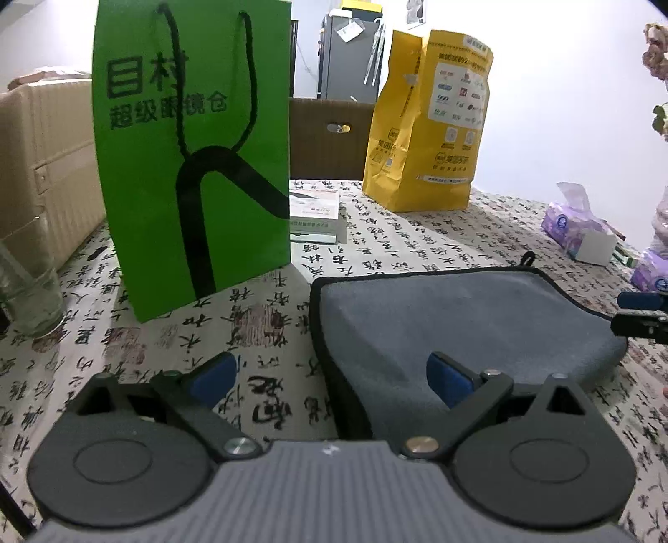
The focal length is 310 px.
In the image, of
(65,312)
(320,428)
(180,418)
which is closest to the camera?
(180,418)

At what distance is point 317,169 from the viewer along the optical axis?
113.6 centimetres

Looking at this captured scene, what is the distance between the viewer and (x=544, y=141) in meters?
0.861

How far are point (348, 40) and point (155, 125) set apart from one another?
3000 mm

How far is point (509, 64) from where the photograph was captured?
921 millimetres

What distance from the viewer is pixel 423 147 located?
1.395 feet

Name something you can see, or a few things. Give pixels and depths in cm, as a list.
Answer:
- grey towel (459,318): 24.9 cm
- calligraphy-print tablecloth (418,247): 38.9 cm
- green paper bag (192,155): 20.9 cm

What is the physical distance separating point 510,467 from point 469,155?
51.4 cm

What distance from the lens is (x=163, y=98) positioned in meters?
0.171

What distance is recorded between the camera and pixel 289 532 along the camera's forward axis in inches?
1.42

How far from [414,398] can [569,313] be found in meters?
0.224

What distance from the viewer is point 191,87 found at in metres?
0.180

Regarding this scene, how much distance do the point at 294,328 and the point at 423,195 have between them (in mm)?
343

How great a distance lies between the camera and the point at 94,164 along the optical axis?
1.063ft

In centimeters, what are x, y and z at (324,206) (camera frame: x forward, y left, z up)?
(42.0, 1.0, 9.9)

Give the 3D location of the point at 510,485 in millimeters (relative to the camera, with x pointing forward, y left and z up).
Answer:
(41, -33, -38)

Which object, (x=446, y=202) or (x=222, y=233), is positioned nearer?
(x=222, y=233)

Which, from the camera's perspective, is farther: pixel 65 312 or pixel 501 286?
pixel 501 286
